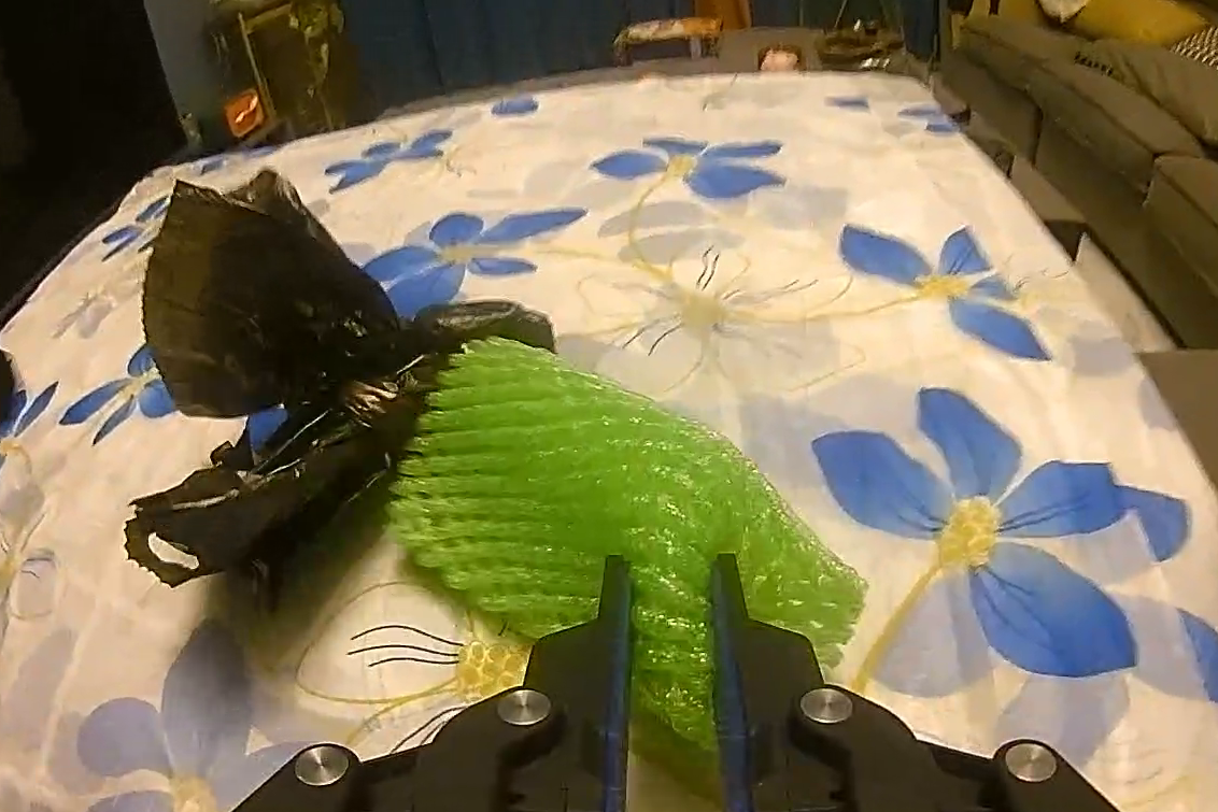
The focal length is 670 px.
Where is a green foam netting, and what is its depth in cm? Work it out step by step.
Position in the image: (538, 470)
Endpoints: (538, 637), (712, 431)
Size in the image = sqrt((712 - 538)^2 + (637 - 431)^2) = 270 px
Physical size ≈ 6.0 cm
Depth = focal length * physical size / size in the image = 670 * 6.0 / 270 = 14.9 cm
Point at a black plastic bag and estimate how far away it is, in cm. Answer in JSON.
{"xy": [256, 315], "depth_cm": 16.0}
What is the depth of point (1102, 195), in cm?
130.0
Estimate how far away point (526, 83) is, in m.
2.90
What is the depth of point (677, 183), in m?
0.33
